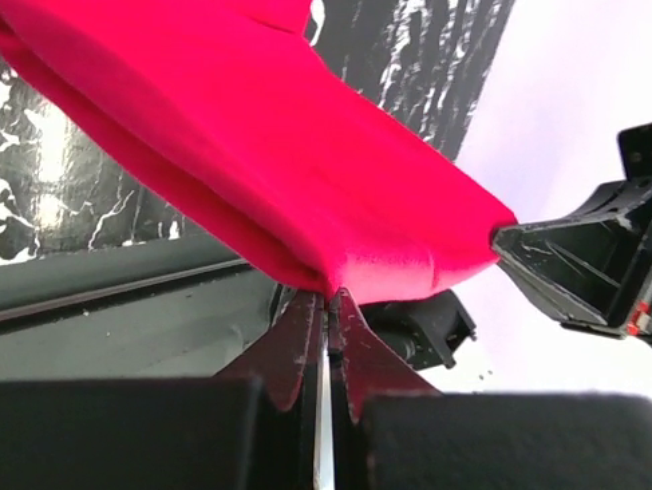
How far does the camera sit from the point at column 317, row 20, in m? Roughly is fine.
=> 0.38 m from the camera.
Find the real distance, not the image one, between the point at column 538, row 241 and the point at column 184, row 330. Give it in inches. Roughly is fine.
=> Estimated: 11 in.
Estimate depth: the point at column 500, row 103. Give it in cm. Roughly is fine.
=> Depth: 74 cm.
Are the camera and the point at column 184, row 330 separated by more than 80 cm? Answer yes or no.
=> no
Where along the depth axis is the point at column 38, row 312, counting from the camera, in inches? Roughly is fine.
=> 12 in.
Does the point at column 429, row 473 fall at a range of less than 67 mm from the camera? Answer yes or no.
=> yes
